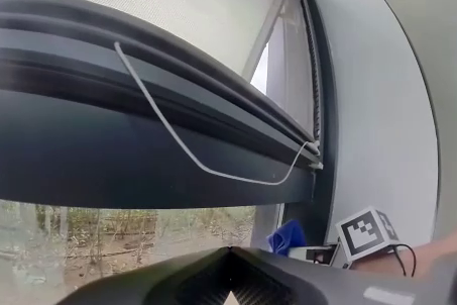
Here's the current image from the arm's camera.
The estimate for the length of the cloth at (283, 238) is 3.1 inches.
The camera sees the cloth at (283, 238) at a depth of 11.6 inches.
